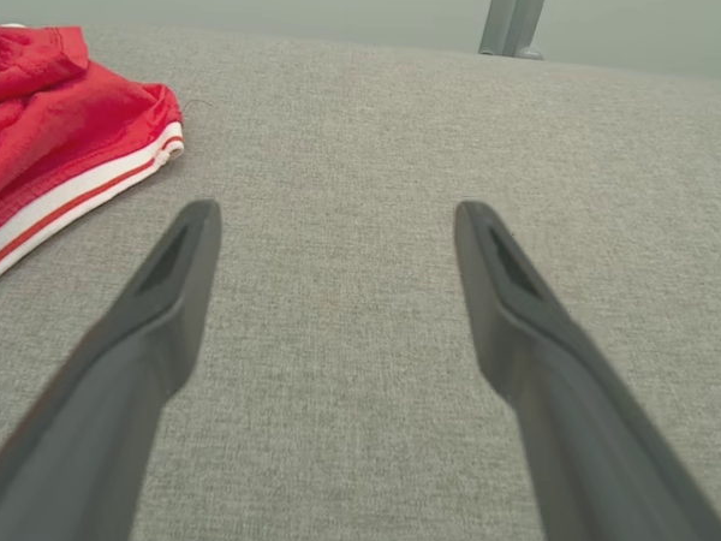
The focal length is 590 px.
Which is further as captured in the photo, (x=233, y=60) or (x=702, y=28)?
(x=702, y=28)

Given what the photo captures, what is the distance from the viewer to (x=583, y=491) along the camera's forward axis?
71 millimetres

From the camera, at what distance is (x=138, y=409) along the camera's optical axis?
0.251ft

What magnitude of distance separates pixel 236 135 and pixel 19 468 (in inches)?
9.59

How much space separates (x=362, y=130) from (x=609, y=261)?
133 millimetres

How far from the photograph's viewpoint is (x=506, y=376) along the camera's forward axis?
0.091m

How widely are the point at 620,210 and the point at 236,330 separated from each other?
0.608ft

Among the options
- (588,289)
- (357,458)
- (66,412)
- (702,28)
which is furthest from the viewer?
(702,28)

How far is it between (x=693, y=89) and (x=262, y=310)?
0.332 metres

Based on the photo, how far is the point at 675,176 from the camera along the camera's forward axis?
1.007 ft

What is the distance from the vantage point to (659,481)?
0.224ft

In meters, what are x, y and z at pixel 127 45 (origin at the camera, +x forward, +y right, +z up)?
(0.341, -0.144, 0.138)

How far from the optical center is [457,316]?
0.227 metres

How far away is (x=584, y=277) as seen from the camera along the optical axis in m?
0.249

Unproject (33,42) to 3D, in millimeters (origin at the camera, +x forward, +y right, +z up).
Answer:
(239, -144, 99)

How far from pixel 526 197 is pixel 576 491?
22.4 cm

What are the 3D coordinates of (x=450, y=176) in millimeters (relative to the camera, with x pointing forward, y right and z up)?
(285, 43, 45)

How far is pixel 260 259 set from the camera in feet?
0.766

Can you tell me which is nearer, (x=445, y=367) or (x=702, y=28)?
(x=445, y=367)

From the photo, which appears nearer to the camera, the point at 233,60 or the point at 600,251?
the point at 600,251

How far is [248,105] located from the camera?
1.020 ft

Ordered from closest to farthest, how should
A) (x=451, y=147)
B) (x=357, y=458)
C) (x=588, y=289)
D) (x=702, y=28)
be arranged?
(x=357, y=458)
(x=588, y=289)
(x=451, y=147)
(x=702, y=28)

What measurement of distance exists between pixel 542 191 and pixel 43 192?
0.221m
